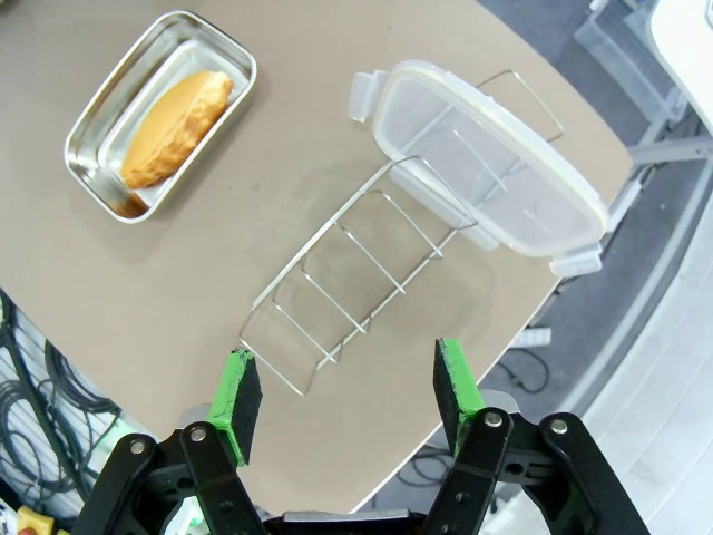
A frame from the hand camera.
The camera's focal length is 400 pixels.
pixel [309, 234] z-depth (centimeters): 38.0
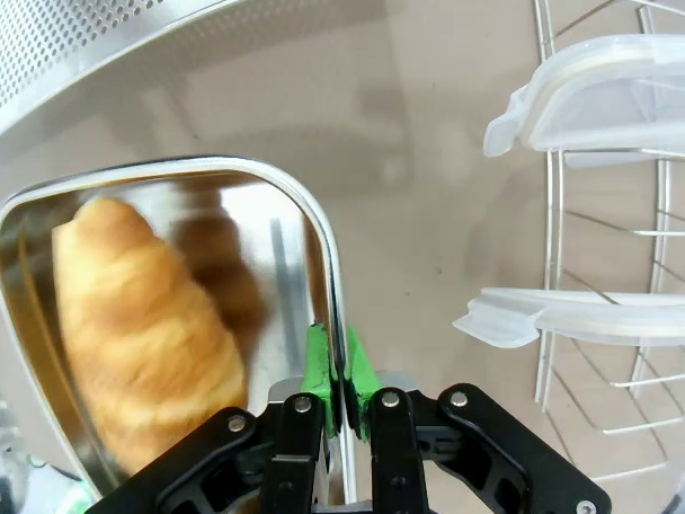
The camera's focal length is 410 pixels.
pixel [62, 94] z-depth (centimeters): 31.4
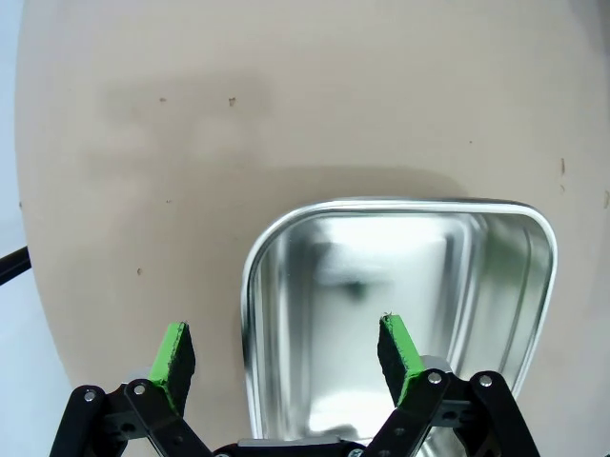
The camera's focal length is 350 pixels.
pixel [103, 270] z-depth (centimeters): 16.2
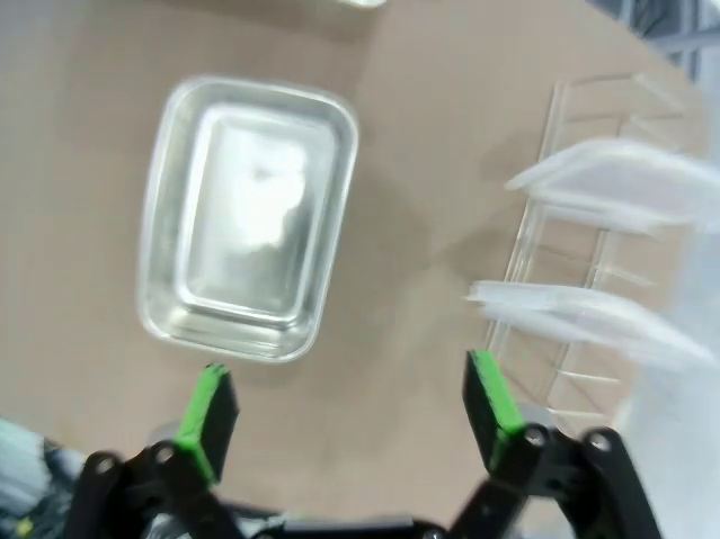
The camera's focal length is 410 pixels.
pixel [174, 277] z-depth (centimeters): 31.5
